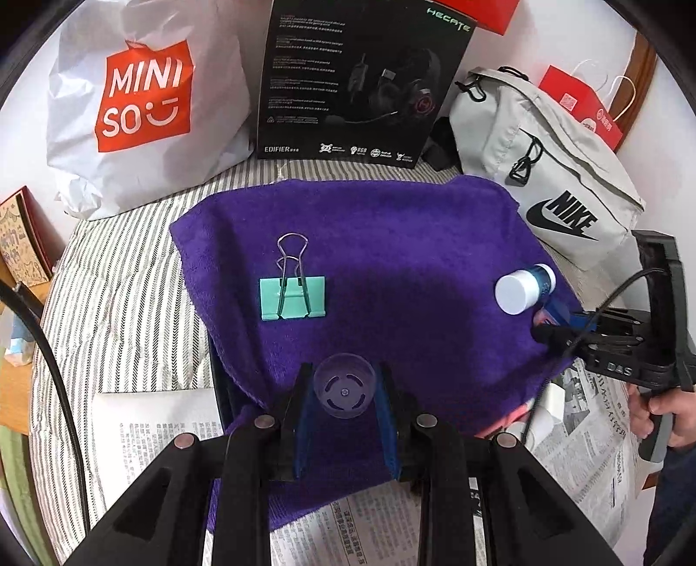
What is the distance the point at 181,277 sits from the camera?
178mm

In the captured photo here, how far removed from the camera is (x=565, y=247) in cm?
29.7

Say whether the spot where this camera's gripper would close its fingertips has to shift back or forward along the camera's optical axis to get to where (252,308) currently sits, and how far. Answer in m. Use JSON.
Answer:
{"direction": "forward", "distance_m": 0.036}

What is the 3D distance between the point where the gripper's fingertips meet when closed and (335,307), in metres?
0.062

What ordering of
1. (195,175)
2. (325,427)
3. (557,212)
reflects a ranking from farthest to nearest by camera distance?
1. (557,212)
2. (195,175)
3. (325,427)

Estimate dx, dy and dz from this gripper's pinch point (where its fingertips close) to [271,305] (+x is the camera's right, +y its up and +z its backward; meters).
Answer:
(-0.045, 0.033, -0.033)

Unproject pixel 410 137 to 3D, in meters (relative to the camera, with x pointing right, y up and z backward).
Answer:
(0.084, 0.207, -0.282)

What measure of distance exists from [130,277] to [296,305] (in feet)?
0.478

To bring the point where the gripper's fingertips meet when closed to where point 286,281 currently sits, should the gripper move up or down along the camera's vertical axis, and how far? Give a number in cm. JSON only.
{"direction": "up", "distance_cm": 4.8}

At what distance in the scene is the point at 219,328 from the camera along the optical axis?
0.423 ft

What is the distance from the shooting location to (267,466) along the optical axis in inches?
2.59

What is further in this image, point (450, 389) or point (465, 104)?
point (465, 104)

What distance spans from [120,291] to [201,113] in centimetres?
15.7

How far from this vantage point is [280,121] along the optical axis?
23.5 cm

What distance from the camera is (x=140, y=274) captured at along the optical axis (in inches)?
6.70

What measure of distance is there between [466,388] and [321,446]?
10.9 centimetres

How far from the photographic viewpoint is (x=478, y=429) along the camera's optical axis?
14.2cm

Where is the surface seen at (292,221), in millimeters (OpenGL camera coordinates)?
(-42, 65, -206)

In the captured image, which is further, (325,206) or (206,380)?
(325,206)

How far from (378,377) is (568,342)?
0.190m

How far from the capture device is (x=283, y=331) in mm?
167

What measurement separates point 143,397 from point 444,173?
17.25 inches

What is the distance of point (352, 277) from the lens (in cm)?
20.0

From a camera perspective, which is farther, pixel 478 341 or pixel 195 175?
pixel 195 175

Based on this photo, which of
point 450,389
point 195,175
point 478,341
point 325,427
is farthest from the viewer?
point 195,175

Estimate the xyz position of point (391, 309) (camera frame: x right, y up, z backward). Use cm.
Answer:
(3.4, -0.5, -19.2)

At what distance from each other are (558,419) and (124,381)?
32.1cm
